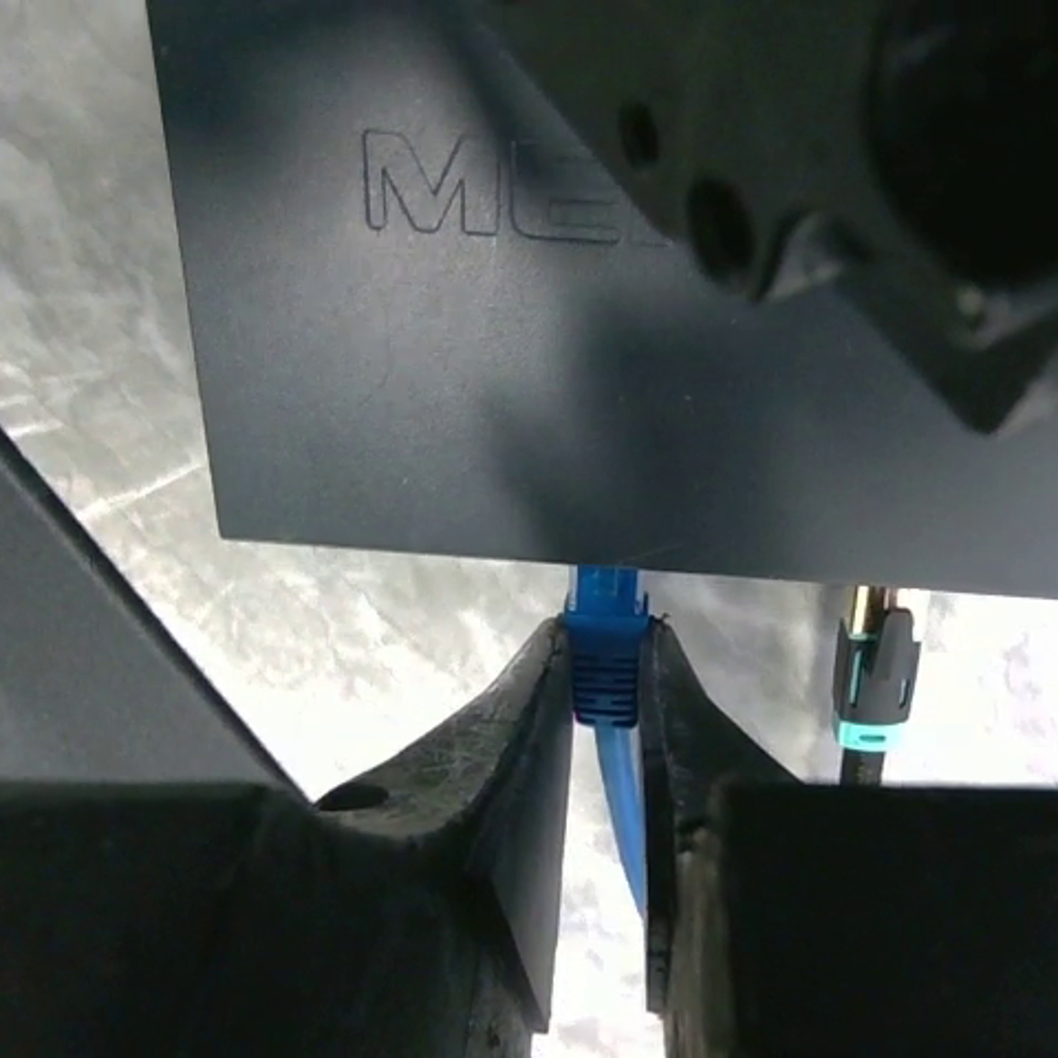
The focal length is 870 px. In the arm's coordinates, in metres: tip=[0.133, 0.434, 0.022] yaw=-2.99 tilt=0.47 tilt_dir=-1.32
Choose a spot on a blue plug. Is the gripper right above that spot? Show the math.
Blue plug: at (605, 662)
Spot straight below the gripper: (604, 631)
Error right in the image ~ 0.001 m
Error up in the image ~ 0.001 m
Image right, in the arm's axes = (cos(yaw), sin(yaw)) = (cos(-2.99), sin(-2.99)) = (-0.989, -0.151)
Image up, in the arm's axes = (-sin(yaw), cos(yaw)) = (0.151, -0.989)
Move = error right * image right + error up * image up = 0.001 * (-0.989, -0.151) + 0.001 * (0.151, -0.989) = (-0.001, -0.001) m
Target = tip + move = (0.133, 0.434) + (-0.001, -0.001) = (0.132, 0.433) m
Distance to move = sqrt((-0.001)**2 + (-0.001)**2) = 0.001 m
Lined up (within 0.02 m)? 0.001 < 0.02, so yes
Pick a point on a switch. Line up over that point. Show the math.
Switch: at (576, 331)
Spot straight below the gripper: (604, 631)
Error right in the image ~ -0.001 m
Error up in the image ~ 0.055 m
Image right, in the arm's axes = (cos(yaw), sin(yaw)) = (cos(-2.99), sin(-2.99)) = (-0.989, -0.151)
Image up, in the arm's axes = (-sin(yaw), cos(yaw)) = (0.151, -0.989)
Move = error right * image right + error up * image up = -0.001 * (-0.989, -0.151) + 0.055 * (0.151, -0.989) = (0.009, -0.054) m
Target = tip + move = (0.133, 0.434) + (0.009, -0.054) = (0.142, 0.380) m
Distance to move = sqrt(0.009**2 + (-0.054)**2) = 0.055 m
Already lined up (within 0.02 m)? 0.055 >= 0.02, so no
